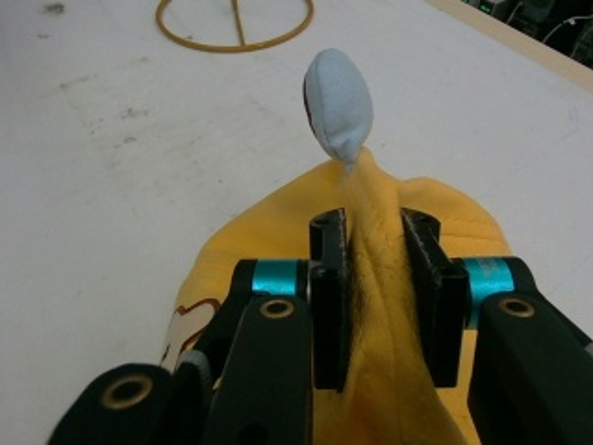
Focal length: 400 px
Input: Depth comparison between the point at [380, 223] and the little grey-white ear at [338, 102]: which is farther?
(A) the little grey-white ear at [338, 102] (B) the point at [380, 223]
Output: A
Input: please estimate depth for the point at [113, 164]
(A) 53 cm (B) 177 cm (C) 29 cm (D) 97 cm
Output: C
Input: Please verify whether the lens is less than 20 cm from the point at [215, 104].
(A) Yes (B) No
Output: B
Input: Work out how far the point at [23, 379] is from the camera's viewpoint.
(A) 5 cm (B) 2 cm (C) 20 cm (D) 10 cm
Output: C
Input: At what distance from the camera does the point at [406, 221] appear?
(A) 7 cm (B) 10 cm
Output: B
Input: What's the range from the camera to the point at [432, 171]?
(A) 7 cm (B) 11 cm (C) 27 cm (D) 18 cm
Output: C
